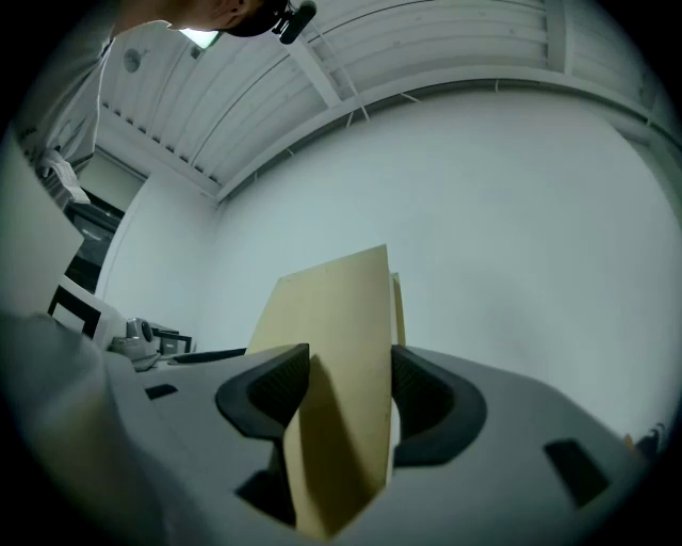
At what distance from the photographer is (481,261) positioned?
45.9cm

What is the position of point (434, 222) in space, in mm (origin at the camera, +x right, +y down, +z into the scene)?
(357, -191, 584)

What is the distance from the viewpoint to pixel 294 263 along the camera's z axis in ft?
2.683

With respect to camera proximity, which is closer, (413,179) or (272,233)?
(413,179)

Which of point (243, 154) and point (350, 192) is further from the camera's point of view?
point (243, 154)

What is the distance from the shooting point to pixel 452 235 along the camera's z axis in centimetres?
53.5

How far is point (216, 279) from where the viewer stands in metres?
1.124

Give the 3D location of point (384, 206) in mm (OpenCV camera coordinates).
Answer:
(183, -299, 715)

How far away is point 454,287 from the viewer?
479 mm

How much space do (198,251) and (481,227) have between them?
7.087 ft

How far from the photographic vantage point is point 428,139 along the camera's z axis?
738mm

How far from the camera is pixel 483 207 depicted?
1.653 feet

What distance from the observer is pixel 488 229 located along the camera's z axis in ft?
1.551

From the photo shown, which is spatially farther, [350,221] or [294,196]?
[294,196]

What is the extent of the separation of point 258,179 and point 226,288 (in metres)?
1.124

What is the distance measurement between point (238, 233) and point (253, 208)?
24.6cm

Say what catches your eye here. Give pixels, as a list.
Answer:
- book [342,362]

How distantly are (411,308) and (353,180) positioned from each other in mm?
737
